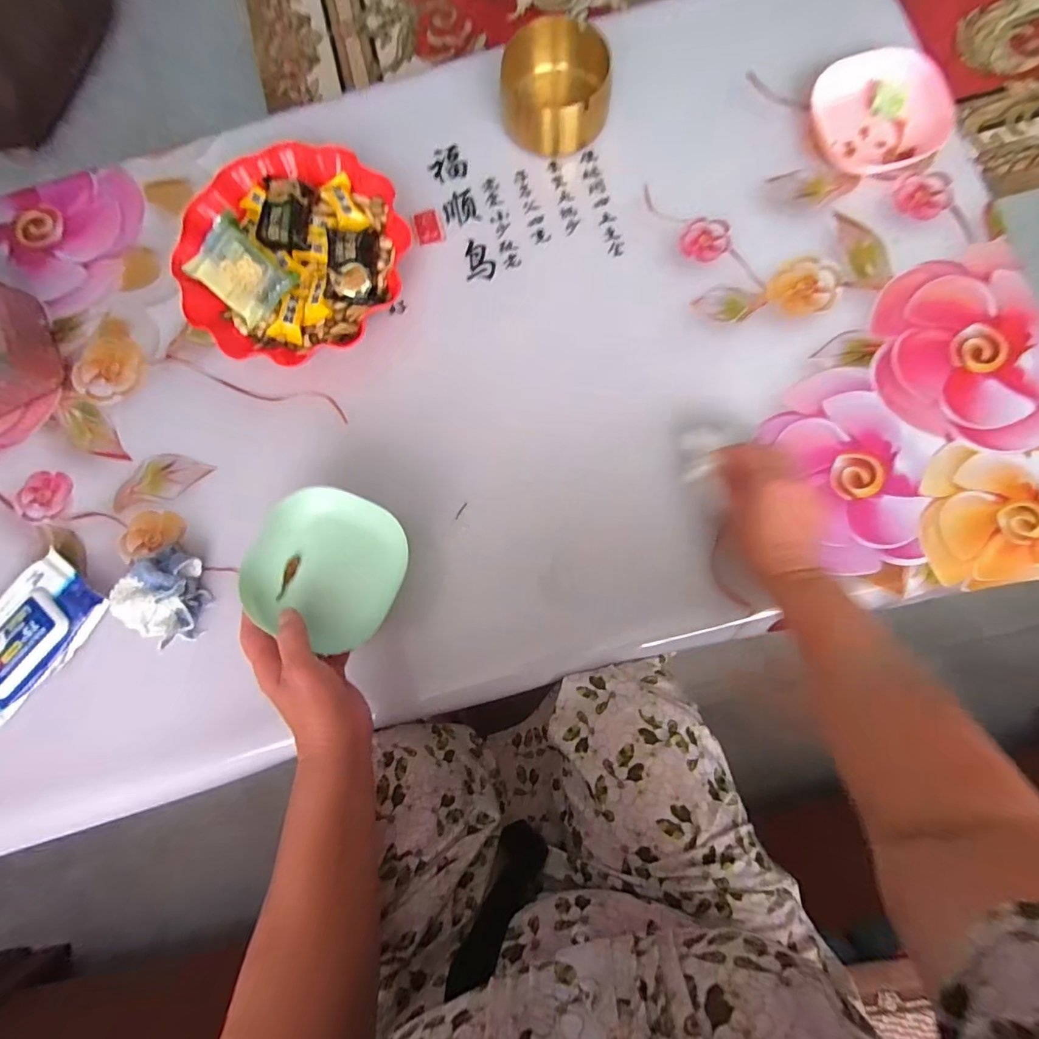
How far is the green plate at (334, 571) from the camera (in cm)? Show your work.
Edge pixels: (337, 488), (273, 635)
Actual span ≈ 13.6 cm
Apparent span = √((337 - 273)² + (635 - 488)²) = 160 px
Focal length ≈ 470 px
Depth = focal length × actual span / apparent span = 470 × 13.6 / 160 = 40.0 cm
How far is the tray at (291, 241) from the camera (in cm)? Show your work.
Edge pixels: (172, 254), (406, 253)
Actual span ≈ 24.4 cm
Apparent span = √((406 - 172)² + (254 - 253)²) = 234 px
Depth = focal length × actual span / apparent span = 470 × 24.4 / 234 = 49.0 cm
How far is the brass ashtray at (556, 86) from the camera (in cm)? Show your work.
Edge pixels: (555, 15), (555, 159)
Actual span ≈ 15.1 cm
Apparent span = 159 - 15 = 144 px
Depth = focal length × actual span / apparent span = 470 × 15.1 / 144 = 49.3 cm
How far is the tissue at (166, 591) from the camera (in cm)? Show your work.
Edge pixels: (108, 597), (211, 597)
Actual span ≈ 9.8 cm
Apparent span = 211 - 108 = 103 px
Depth = focal length × actual span / apparent span = 470 × 9.8 / 103 = 44.7 cm
